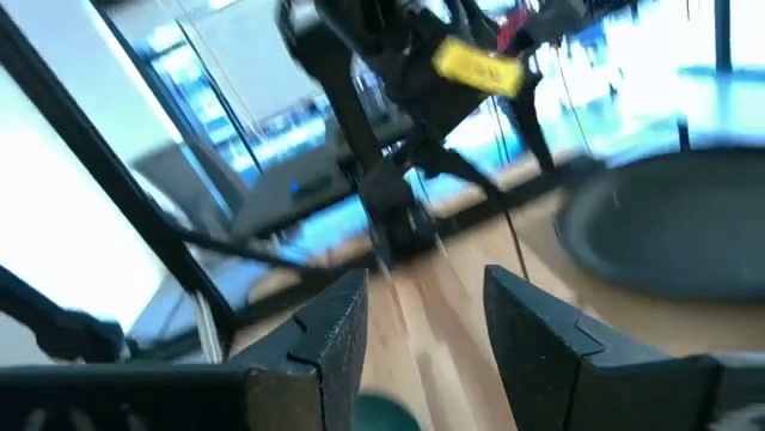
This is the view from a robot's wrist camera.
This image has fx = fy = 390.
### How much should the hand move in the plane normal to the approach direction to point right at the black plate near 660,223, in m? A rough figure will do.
0.21 meters to the right, then 0.06 meters down

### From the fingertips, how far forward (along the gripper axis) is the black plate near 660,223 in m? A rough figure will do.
approximately 0.20 meters

